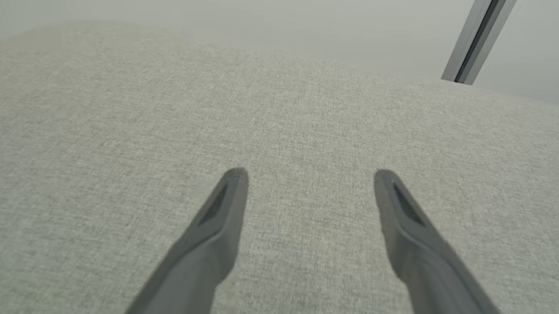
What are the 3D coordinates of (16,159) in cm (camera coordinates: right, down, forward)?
(-14.7, 0.2, 20.4)

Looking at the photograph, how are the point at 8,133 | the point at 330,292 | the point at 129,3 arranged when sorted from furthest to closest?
1. the point at 129,3
2. the point at 8,133
3. the point at 330,292

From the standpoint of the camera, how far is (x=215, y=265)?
81 millimetres

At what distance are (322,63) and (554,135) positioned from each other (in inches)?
8.99

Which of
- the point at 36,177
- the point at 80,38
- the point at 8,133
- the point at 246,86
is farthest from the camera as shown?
the point at 80,38

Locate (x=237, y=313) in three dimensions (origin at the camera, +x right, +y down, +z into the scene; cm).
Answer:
(-1.7, 6.5, 14.2)

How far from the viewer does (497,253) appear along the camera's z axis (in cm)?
16.8

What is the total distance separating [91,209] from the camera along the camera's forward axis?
17.9cm

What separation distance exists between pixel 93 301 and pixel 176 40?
0.288 m

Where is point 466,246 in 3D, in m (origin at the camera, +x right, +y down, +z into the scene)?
(0.101, 0.049, 0.171)

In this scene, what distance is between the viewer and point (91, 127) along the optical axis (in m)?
0.231

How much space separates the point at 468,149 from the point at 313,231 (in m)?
0.147

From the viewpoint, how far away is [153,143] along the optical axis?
0.727 feet

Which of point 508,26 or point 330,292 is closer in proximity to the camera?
point 330,292

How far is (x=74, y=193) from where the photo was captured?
0.187m

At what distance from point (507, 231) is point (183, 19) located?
0.683 meters

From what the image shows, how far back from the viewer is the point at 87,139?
22.1 centimetres

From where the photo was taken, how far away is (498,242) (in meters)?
0.174

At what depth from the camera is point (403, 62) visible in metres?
0.652

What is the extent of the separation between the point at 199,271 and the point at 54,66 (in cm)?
29.9

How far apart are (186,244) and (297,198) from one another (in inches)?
4.59

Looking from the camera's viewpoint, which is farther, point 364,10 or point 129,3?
point 129,3
